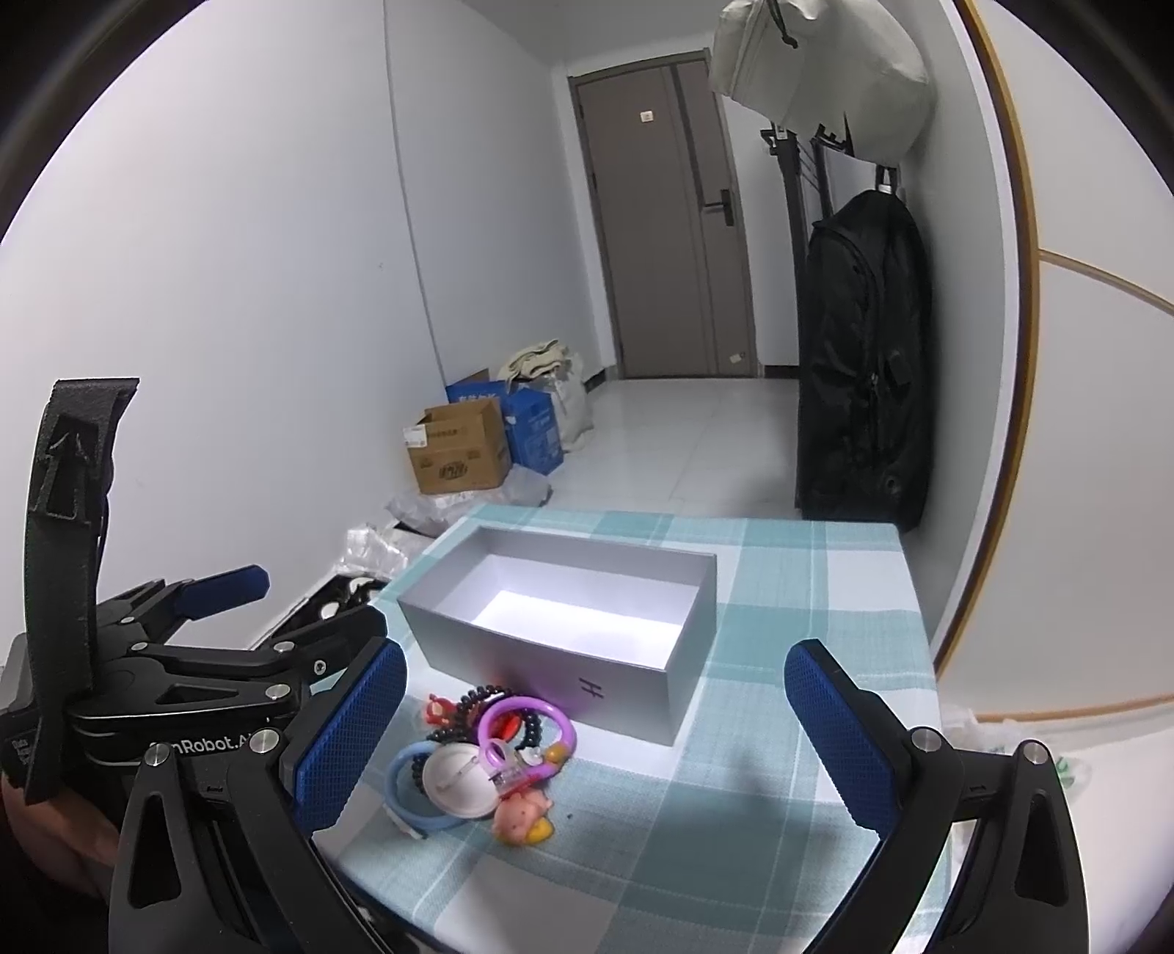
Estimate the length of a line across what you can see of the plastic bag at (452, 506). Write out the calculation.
Real size ≈ 48.4 cm
Endpoints: (397, 519), (550, 484)
Size in the image = √((550 - 397)² + (519 - 484)²) = 157 px
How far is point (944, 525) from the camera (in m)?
0.39
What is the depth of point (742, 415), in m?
1.90
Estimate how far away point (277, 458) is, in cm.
91.1
